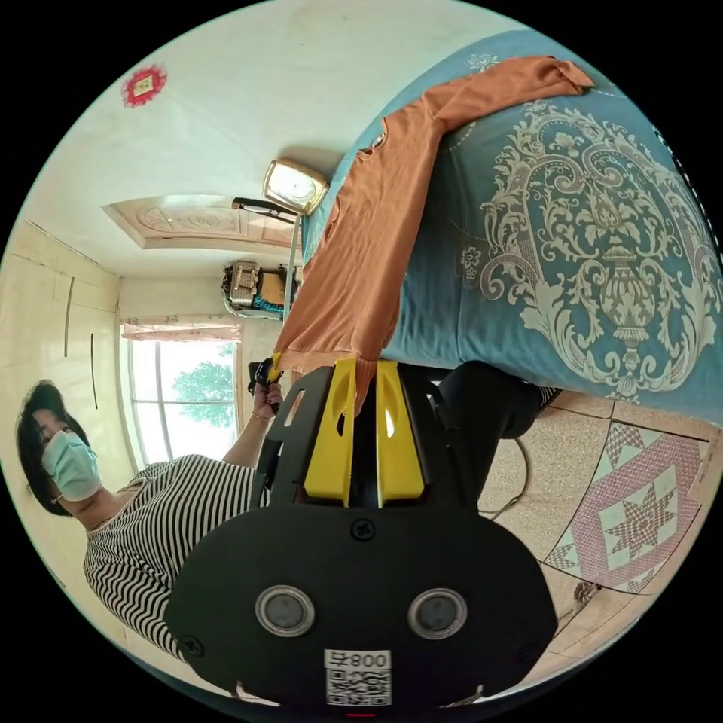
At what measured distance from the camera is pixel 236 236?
1.99 meters

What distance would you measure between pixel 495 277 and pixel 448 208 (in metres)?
0.20

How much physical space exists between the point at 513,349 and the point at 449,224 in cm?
27.7

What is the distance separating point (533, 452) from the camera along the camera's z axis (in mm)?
704

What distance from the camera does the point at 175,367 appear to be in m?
3.01

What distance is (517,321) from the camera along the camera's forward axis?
26.3 centimetres

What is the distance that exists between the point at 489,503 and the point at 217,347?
431.7 centimetres

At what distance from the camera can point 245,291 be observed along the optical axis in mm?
2558

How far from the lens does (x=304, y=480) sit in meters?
0.06

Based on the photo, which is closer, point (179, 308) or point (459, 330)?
point (459, 330)

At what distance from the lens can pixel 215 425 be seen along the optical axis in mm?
3529

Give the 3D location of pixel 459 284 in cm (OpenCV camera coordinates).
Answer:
(17.3, -15.8, 35.2)

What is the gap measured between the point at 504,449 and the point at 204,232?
133.10 inches

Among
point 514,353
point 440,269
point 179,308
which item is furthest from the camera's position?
point 179,308

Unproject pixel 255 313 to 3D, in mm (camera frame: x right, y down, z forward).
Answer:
(-1710, -862, 2960)

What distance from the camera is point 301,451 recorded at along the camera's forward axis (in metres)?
0.07

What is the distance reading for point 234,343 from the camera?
3.40 metres

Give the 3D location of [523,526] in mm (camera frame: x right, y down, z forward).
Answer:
(764, 761, 672)

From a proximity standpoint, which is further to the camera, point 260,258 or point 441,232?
point 260,258

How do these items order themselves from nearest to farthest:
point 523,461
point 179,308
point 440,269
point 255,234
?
point 440,269 → point 523,461 → point 255,234 → point 179,308

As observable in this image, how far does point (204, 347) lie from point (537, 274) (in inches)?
172.41

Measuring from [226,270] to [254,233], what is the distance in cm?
92.9

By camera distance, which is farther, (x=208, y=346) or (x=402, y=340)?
(x=208, y=346)
